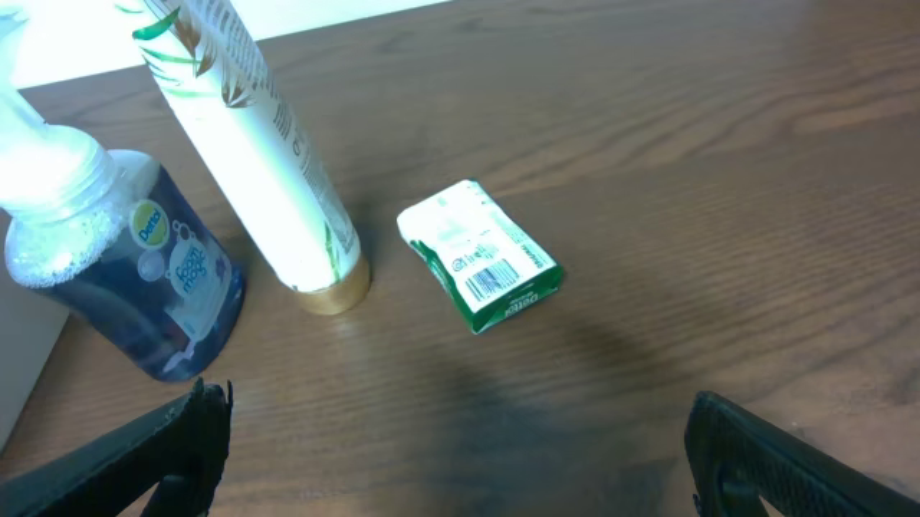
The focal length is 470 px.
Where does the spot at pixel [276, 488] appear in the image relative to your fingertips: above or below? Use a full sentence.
In the image, the spot at pixel [276, 488] is below the fingertips.
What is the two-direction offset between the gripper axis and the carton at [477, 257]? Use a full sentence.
To line the gripper up with the carton at [477, 257] in its own frame, it should move 0.011m right and 0.030m down.
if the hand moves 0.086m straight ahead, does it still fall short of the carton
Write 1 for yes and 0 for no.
1
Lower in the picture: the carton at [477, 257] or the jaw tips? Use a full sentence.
In the picture, the jaw tips appear lower than the carton at [477, 257].
